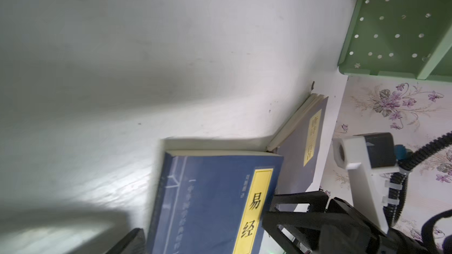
The separation between the fingertips and the navy book seen at (217, 186) measures 4.4cm.
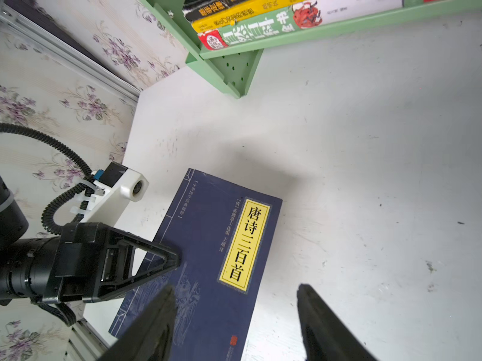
The separation between the fingertips and the bottom book seen at (219, 223) measures 15.5cm.
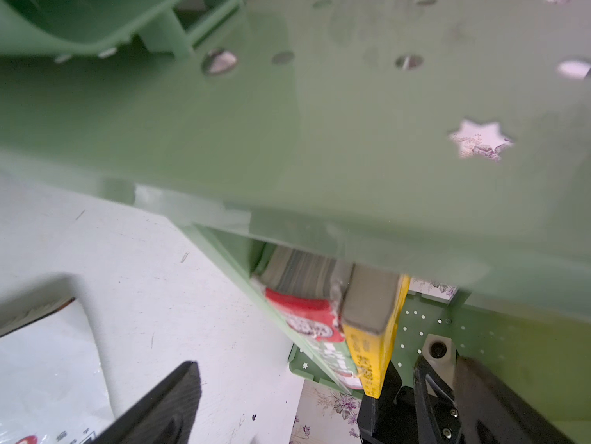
The separation between the fingertips and the yellow book measures 3.7cm.
